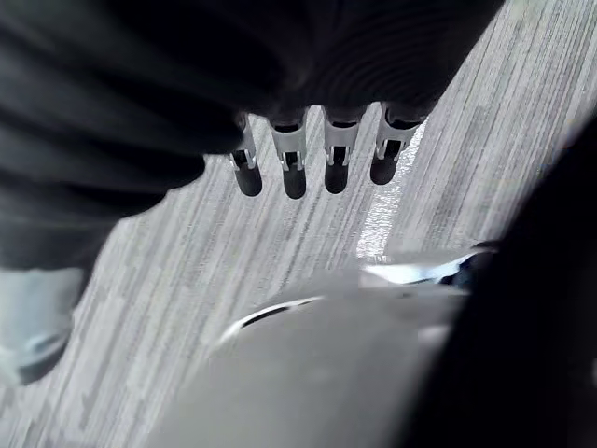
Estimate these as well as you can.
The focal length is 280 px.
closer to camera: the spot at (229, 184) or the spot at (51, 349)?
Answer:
the spot at (51, 349)
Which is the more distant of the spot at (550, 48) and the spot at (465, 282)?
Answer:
the spot at (550, 48)
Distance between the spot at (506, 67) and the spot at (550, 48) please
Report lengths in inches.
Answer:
3.5 inches
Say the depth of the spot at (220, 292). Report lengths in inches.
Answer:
28.7 inches
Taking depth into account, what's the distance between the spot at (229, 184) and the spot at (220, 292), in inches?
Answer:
11.8 inches
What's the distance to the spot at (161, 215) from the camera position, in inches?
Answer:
33.6 inches
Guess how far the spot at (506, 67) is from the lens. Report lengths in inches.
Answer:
22.9 inches
